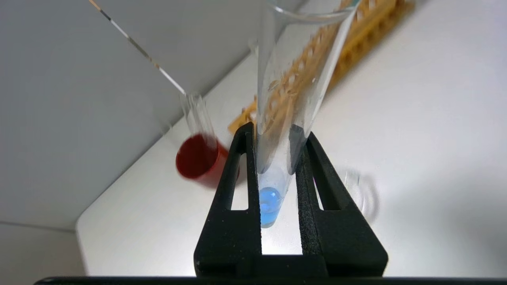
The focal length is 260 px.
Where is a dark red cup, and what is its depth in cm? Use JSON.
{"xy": [201, 158], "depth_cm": 44.4}
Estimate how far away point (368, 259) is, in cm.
6.5
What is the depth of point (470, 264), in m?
0.29
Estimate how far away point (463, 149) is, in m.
0.35
